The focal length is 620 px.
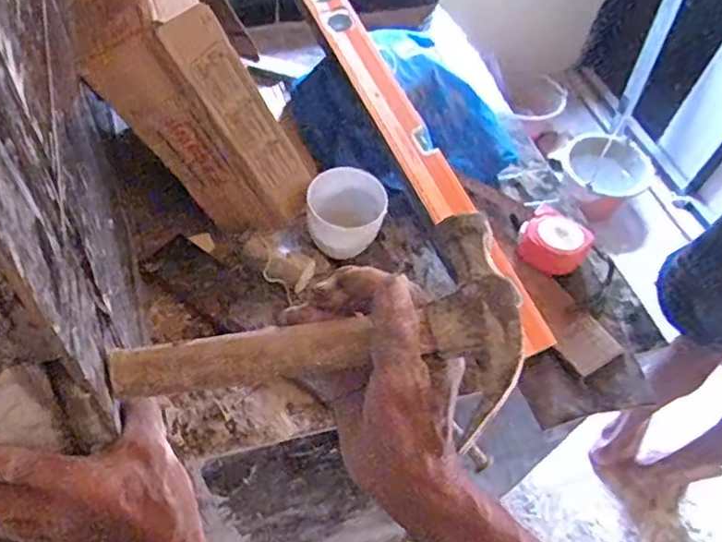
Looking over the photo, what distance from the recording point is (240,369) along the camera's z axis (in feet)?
1.138

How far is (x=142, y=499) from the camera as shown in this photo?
34.5 cm

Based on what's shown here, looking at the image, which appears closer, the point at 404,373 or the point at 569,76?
the point at 404,373

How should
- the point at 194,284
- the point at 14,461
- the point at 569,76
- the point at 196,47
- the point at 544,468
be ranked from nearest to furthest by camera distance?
1. the point at 14,461
2. the point at 196,47
3. the point at 194,284
4. the point at 544,468
5. the point at 569,76

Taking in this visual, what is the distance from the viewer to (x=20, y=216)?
0.232 metres

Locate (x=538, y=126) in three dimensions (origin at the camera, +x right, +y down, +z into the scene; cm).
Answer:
(54.7, -45.4, 209.1)

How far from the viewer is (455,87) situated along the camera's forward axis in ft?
3.019

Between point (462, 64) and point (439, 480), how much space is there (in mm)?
917

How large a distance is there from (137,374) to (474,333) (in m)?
0.194

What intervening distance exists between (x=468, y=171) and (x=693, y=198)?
4.694ft

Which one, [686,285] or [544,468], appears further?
[544,468]

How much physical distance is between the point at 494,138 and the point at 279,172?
1.039 feet

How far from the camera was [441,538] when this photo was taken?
35.9cm

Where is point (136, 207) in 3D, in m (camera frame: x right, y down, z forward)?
(-0.273, -0.077, 0.723)

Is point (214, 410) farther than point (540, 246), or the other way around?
point (540, 246)

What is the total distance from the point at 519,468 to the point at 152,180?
1014 millimetres

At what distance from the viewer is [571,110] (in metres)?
2.198

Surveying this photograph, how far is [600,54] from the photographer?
2.232m

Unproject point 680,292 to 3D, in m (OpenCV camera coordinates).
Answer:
(0.556, 0.041, 1.190)

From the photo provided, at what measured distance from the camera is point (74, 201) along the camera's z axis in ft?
2.234

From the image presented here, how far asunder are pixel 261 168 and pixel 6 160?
0.488 meters

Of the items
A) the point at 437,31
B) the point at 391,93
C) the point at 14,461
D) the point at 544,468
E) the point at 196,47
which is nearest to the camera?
the point at 14,461

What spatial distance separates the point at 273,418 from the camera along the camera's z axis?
0.657 m
